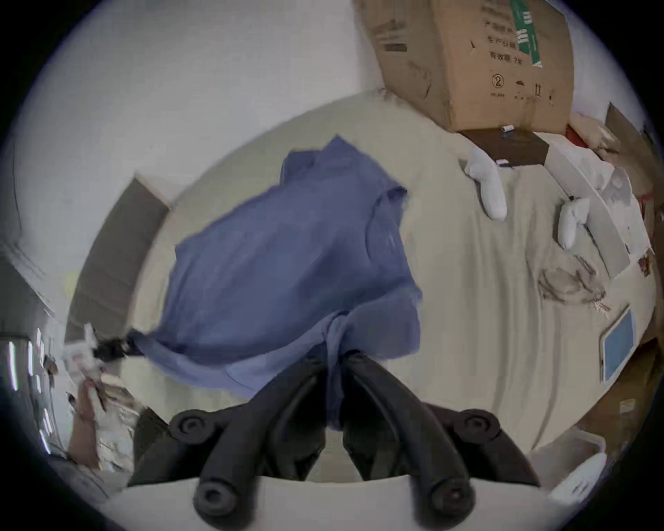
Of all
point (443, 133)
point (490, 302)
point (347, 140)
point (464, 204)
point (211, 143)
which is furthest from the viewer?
point (211, 143)

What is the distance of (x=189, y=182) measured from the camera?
964 mm

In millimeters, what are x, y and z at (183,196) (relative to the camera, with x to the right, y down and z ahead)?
(-922, -432, 946)

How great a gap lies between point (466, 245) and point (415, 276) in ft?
0.279

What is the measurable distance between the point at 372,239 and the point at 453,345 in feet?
0.571

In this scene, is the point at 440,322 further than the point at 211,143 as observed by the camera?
No

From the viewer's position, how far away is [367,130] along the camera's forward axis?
44.8cm

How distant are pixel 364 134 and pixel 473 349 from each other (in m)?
0.521

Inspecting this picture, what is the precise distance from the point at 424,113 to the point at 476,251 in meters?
0.480

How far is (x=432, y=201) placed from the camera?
10.70 inches

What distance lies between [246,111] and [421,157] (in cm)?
88.2

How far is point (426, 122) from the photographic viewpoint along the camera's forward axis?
15.23 inches

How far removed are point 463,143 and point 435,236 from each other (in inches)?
10.84

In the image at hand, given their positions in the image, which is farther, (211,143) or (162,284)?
(211,143)

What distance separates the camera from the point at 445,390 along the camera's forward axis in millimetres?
159

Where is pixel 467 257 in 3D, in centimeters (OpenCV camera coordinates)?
(17.5, -1.1, 21.5)

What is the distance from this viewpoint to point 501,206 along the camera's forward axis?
0.681 feet

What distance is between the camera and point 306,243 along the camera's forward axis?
29.9 centimetres

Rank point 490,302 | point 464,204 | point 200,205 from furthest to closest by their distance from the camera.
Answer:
point 200,205 → point 464,204 → point 490,302

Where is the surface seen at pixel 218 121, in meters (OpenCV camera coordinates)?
(-0.577, -0.731, 0.705)

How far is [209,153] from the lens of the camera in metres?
0.846

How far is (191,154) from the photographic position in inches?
32.19

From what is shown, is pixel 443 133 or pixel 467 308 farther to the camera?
pixel 443 133
